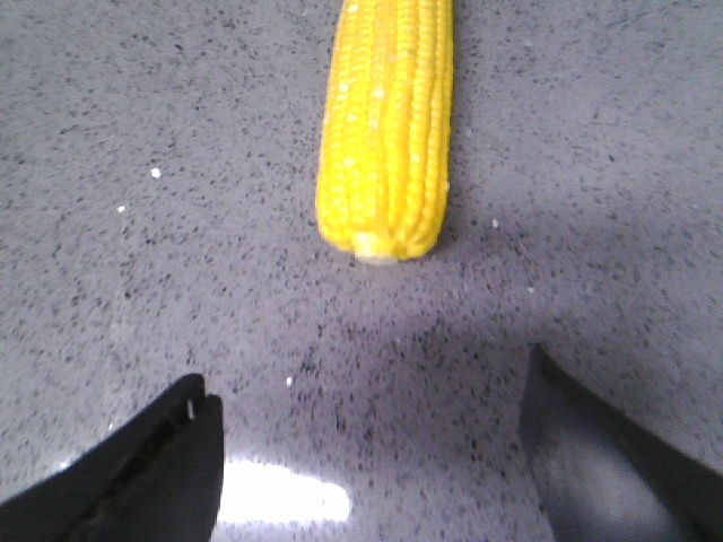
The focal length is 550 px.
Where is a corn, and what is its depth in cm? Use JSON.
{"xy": [385, 141], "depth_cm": 20.3}
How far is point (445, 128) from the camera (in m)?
0.22
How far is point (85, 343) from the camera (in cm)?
23.7
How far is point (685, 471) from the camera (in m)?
0.07
